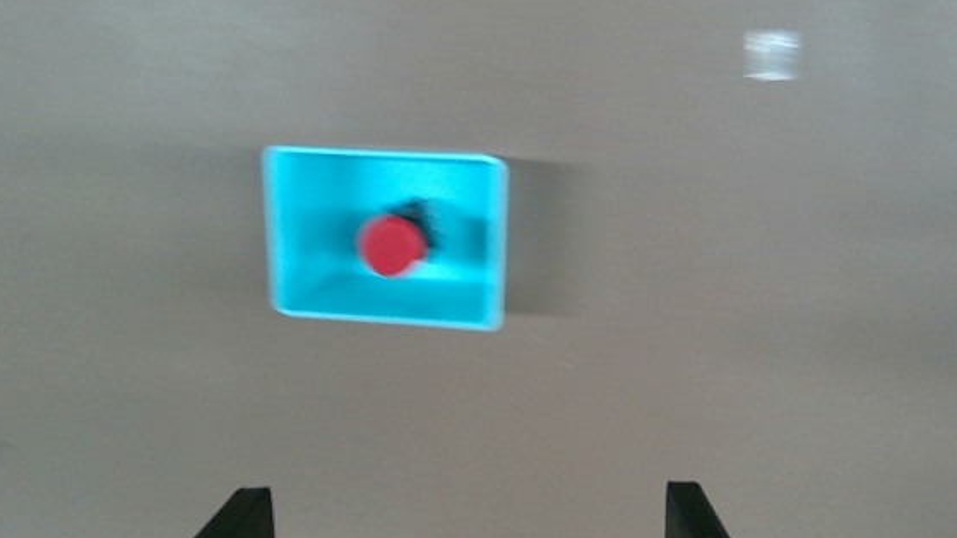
What planar nudge makes the fingers point straight at the red button? Round it. Go 7 centimetres left and 4 centimetres up.
Report fingertip-to-blue bin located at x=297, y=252 range. Round it. Around 31 centimetres, I'd say.
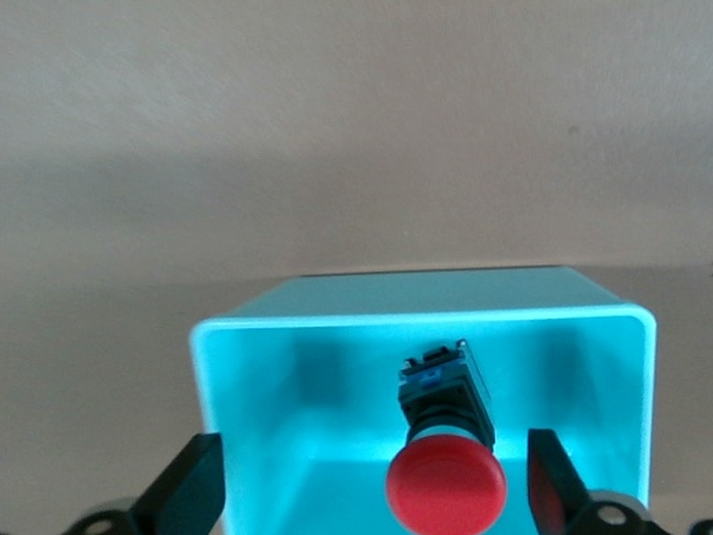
What planar nudge makes the fingers point straight at the red button located at x=443, y=484? Round it. Go 2 centimetres right and 1 centimetre down.
Report fingertip-to-cyan bin located at x=632, y=360 range. Round it. Around 8 centimetres, I'd say.
